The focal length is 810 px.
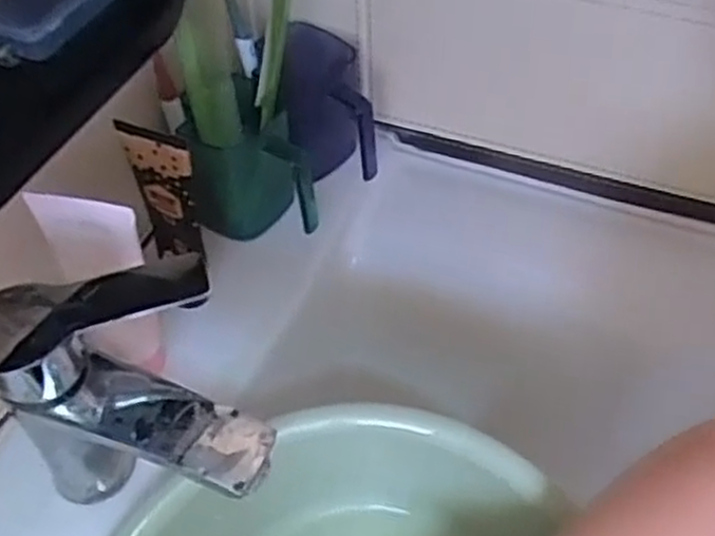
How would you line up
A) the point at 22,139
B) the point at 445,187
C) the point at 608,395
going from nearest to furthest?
1. the point at 22,139
2. the point at 608,395
3. the point at 445,187

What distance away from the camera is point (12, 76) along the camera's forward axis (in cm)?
32.2

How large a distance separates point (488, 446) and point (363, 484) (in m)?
0.138

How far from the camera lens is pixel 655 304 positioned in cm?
62.3

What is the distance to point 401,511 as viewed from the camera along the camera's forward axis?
56.0 cm

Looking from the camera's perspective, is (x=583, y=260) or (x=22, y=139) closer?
(x=22, y=139)

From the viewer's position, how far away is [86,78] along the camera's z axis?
13.33 inches

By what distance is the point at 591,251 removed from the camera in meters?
0.645

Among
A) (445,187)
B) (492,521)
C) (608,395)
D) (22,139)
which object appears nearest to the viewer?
(22,139)

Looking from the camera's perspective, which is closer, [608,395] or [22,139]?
[22,139]

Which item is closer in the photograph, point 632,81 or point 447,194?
point 632,81

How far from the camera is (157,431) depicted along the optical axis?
15.69 inches

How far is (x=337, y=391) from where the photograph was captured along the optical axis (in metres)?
0.613

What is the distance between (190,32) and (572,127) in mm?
292

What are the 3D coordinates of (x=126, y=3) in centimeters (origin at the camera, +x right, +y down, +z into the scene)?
(-9.8, -11.2, 34.9)

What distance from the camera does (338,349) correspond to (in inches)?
24.12

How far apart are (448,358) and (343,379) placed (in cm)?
8.3

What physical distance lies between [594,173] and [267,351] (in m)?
0.292

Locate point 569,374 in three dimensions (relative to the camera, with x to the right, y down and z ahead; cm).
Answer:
(16.3, 8.1, 61.9)

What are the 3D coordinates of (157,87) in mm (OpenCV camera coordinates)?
(-134, -122, 553)

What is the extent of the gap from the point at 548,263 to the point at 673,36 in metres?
0.194

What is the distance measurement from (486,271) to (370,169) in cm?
12.2

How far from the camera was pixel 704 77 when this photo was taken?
548mm
